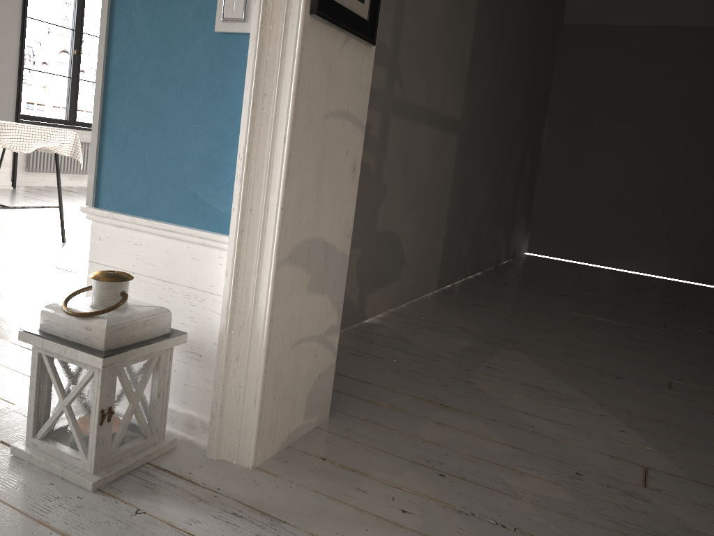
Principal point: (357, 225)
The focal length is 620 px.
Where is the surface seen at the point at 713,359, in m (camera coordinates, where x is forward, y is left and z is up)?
(3.39, -1.96, -0.73)

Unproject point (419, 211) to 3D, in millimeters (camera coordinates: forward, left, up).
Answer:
(3732, -378, 85)

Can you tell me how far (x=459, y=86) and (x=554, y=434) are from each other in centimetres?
252

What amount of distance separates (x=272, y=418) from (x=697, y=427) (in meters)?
1.67

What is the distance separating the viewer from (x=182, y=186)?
1724mm

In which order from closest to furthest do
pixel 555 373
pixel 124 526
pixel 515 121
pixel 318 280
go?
pixel 124 526, pixel 318 280, pixel 555 373, pixel 515 121

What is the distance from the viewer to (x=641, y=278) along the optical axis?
6294 millimetres

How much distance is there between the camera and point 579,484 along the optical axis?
5.80ft

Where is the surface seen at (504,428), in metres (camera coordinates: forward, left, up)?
(2.09, -0.50, -0.69)

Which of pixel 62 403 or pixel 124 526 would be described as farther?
pixel 62 403

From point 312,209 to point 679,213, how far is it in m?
5.97

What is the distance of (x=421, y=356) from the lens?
2.77 metres

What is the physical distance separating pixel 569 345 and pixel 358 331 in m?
1.16

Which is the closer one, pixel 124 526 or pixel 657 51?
pixel 124 526

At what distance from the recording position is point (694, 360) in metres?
3.31

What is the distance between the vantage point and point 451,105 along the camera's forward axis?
12.9 feet

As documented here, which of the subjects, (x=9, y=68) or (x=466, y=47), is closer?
(x=466, y=47)

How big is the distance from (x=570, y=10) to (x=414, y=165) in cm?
445

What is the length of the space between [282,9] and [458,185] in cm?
299

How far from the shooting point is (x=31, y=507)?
1.35 meters

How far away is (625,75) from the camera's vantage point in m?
6.68

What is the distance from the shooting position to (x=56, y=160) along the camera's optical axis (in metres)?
4.30

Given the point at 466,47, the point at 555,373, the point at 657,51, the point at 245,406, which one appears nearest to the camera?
the point at 245,406
